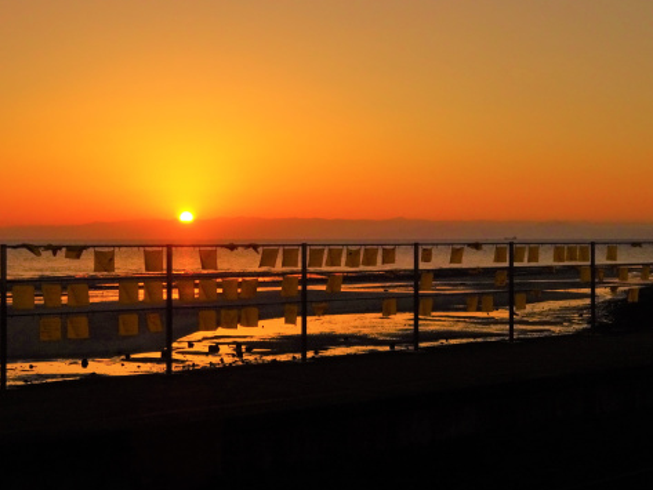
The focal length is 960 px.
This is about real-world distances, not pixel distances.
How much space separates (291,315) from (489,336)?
53.1 ft

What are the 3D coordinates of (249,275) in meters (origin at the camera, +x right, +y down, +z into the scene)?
(-1.18, 0.46, 14.69)

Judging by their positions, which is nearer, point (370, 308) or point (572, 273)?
point (370, 308)

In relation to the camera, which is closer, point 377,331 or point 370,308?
point 377,331

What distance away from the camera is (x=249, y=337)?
29636mm

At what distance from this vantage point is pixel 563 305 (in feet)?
146

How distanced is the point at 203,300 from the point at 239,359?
34.8 ft

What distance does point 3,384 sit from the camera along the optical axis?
11.5 meters

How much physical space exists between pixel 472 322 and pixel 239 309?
22.5m

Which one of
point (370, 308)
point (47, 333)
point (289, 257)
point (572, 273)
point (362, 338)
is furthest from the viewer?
point (572, 273)

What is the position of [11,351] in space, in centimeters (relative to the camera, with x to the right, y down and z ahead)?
(-893, 302, 2758)

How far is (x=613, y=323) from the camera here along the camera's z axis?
35645 millimetres

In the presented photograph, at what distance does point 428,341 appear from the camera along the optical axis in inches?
1113

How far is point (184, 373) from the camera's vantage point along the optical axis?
12864 millimetres

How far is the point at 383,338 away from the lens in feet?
97.7

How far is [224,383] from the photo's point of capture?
12.1 meters

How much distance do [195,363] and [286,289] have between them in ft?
31.0

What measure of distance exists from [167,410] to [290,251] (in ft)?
18.2

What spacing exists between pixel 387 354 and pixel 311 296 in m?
36.1

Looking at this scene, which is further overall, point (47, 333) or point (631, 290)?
point (631, 290)

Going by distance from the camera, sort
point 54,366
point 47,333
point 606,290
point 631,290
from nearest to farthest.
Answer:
point 47,333
point 631,290
point 54,366
point 606,290

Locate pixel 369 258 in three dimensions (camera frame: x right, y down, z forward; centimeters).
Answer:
(70, 23, 1580)

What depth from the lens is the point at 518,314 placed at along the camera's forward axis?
3924 cm
